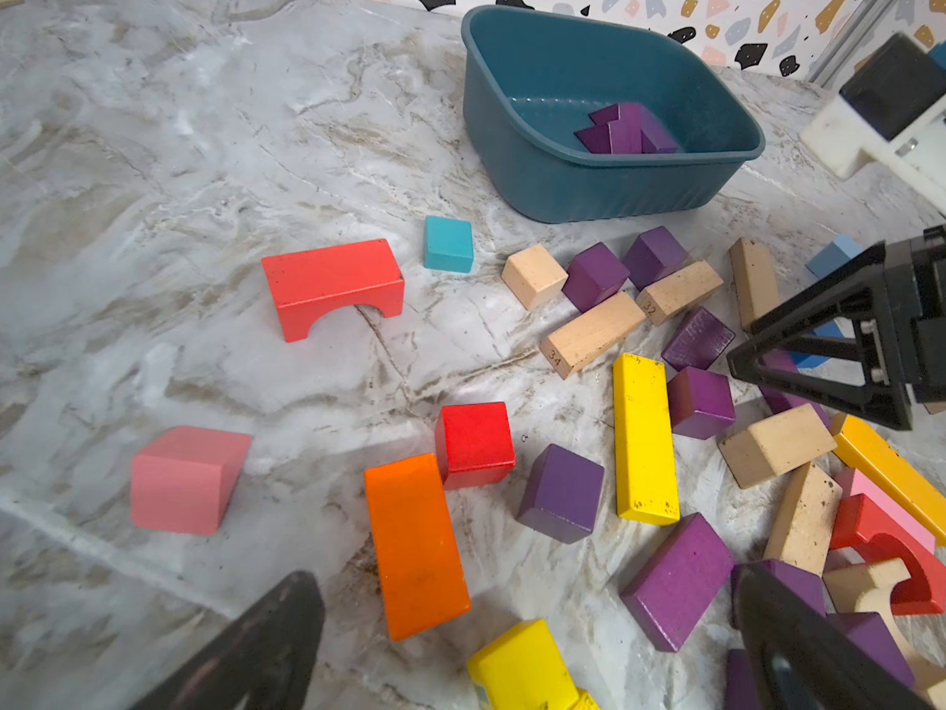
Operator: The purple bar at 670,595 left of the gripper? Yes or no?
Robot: no
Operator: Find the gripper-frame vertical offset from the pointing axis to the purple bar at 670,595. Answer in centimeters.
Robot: 9.4 cm down
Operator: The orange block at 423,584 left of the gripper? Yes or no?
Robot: yes
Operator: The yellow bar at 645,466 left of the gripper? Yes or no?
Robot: no
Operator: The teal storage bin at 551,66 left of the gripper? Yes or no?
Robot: no
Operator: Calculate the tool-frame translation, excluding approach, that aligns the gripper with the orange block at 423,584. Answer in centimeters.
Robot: 3.9 cm to the left and 5.2 cm down
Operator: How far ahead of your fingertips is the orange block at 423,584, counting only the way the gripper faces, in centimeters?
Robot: about 3.7 cm
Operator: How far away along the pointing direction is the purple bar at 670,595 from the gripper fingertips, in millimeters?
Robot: about 61 mm
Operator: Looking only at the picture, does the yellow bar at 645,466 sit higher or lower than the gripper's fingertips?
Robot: higher
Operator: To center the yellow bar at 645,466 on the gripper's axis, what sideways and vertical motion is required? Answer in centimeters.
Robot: 6.0 cm to the right and 6.2 cm down
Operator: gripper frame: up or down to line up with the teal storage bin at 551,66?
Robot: up
